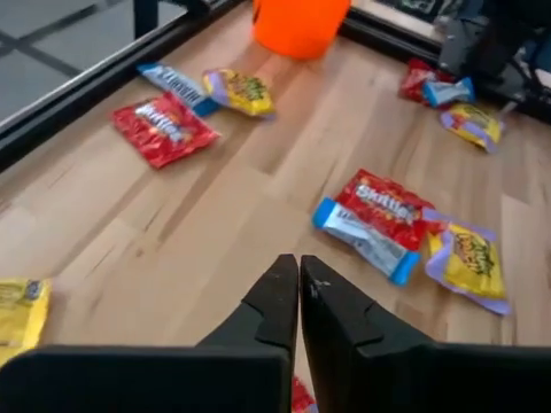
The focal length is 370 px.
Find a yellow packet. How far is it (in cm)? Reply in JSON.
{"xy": [239, 92], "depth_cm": 38.5}
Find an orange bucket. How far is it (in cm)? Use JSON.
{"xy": [295, 23], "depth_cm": 45.7}
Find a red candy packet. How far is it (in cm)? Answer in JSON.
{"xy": [161, 126], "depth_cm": 34.3}
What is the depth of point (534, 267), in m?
0.344
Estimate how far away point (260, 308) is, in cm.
7.1
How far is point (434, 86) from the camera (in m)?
0.478
